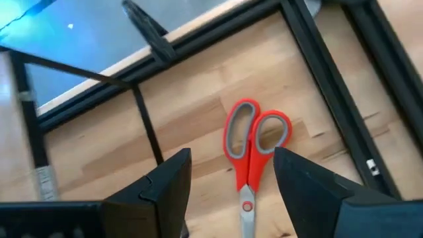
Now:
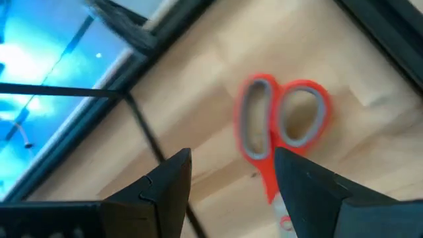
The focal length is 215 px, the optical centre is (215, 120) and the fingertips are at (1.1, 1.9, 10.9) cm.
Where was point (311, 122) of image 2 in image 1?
[277, 139]
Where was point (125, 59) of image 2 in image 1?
[142, 59]
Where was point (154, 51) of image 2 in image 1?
[170, 60]
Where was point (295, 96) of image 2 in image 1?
[269, 120]
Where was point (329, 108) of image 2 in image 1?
[290, 133]
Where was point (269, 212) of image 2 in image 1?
[235, 198]
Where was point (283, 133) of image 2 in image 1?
[257, 144]
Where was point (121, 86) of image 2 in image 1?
[133, 80]
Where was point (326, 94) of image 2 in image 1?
[290, 124]
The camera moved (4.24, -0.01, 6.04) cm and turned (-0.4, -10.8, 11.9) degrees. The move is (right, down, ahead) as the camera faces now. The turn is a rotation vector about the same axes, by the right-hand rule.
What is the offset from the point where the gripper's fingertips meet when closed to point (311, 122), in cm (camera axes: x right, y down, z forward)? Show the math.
Match in image 1: (277, 139)
Lens distortion: small
Corrected for the turn = (277, 139) rotated by (0.4, 10.8, -11.9) degrees = (326, 120)
Disparity in x = 326 - 311 = 15 px
Pixels from centre = 326 - 215 = 111 px
Depth = (focal length * move right - pixels from centre * move ahead) / disparity = (215 * 4.24 - 111 * 6.04) / 15 = (911.6 - 670.44) / 15 = 241.16 / 15 = 16.1 cm
Right of the camera = (x - centre x) * depth / focal length = (311 - 215) * 16.1 / 215 = 7.2 cm
Down from the camera = (y - centre y) * depth / focal length = (122 - 120) * 16.1 / 215 = 0.1 cm
From the fingertips = (right, down, depth) - fingertips = (7.2, 0.1, 16.1) - (1.1, 1.9, 10.9) = (6.1, -1.8, 5.2) cm
If I closed now, would that point be between the fingertips? no
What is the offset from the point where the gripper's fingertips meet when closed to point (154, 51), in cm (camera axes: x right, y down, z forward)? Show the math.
Match in image 1: (170, 60)
Lens distortion: small
Corrected for the turn = (170, 60) rotated by (0.4, 10.8, -11.9) degrees = (200, 66)
Disparity in x = 200 - 154 = 46 px
Pixels from centre = 200 - 215 = -15 px
Depth = (focal length * move right - pixels from centre * move ahead) / disparity = (215 * 4.24 - (-15) * 6.04) / 46 = (911.6 - (-90.6)) / 46 = 1002.2 / 46 = 21.8 cm
Right of the camera = (x - centre x) * depth / focal length = (154 - 215) * 21.8 / 215 = -6.2 cm
Down from the camera = (y - centre y) * depth / focal length = (51 - 120) * 21.8 / 215 = -7.0 cm
From the fingertips = (right, down, depth) - fingertips = (-6.2, -7.0, 21.8) - (1.1, 1.9, 10.9) = (-7.3, -8.9, 10.9) cm
If I closed now, would that point be between the fingertips? no
